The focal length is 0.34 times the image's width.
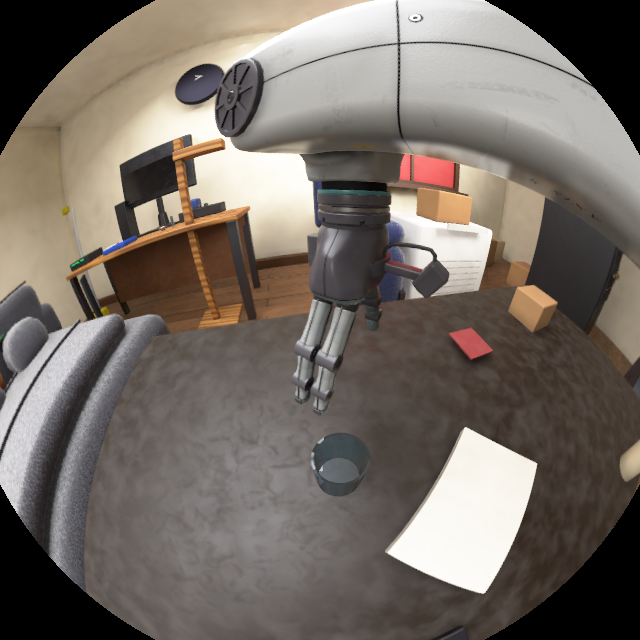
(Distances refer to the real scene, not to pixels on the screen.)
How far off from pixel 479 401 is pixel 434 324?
27.4cm

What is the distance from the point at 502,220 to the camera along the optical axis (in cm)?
237.7

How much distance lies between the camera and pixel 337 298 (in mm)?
160

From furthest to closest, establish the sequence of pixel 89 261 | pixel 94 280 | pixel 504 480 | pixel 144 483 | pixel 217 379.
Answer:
pixel 94 280 → pixel 89 261 → pixel 217 379 → pixel 144 483 → pixel 504 480

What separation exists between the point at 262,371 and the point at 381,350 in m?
0.282

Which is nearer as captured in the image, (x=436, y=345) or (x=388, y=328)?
(x=436, y=345)

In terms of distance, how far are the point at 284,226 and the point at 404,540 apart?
2365 mm

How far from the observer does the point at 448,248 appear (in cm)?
125.5

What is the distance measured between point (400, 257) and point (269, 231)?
57.42 inches

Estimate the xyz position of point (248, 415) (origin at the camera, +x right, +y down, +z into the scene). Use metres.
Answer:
(-0.137, 0.183, 0.373)

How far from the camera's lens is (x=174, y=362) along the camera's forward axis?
0.490 metres

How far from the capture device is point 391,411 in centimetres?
36.6

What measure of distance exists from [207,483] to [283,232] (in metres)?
2.238

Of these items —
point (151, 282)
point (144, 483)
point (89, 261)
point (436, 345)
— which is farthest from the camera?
point (151, 282)

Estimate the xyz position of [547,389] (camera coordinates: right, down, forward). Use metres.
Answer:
(0.588, 0.180, 0.315)

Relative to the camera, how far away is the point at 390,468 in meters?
0.276

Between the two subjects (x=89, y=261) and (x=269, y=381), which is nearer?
(x=269, y=381)

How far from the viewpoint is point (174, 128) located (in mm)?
1199

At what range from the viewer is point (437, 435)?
0.310 m

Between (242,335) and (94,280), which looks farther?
(94,280)

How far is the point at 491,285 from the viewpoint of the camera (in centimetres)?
177.7

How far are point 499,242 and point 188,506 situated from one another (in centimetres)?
361.9

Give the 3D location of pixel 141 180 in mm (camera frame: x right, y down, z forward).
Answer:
(-1414, -1105, 1041)
